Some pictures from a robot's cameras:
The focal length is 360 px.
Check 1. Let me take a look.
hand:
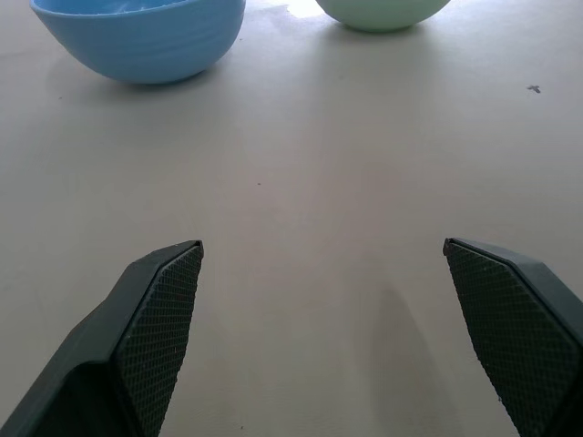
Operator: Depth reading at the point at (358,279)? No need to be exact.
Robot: about 125mm
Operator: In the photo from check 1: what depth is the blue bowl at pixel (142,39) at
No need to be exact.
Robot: about 187mm
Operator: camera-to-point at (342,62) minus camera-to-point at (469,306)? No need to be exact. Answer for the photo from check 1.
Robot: about 151mm
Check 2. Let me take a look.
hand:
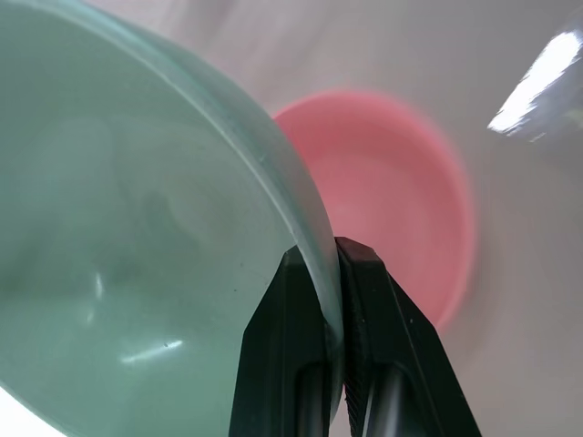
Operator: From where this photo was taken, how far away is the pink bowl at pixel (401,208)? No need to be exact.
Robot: about 188mm
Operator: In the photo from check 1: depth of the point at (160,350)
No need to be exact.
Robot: about 71mm
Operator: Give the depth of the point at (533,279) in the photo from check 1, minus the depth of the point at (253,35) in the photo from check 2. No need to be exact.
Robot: -182mm
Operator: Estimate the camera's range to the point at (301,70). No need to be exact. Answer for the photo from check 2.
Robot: about 230mm
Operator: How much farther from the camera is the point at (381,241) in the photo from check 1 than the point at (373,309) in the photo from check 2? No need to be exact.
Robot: 71mm
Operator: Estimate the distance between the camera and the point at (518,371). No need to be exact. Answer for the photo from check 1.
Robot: about 70mm
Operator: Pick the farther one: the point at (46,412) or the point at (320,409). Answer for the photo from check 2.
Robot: the point at (46,412)
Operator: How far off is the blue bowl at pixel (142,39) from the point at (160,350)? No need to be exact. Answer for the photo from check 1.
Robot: about 176mm
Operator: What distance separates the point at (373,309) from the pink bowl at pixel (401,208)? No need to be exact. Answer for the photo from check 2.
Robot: about 133mm
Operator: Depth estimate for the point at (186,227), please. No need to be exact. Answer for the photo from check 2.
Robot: about 132mm
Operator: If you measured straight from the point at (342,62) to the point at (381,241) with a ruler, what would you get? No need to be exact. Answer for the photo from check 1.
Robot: about 157mm
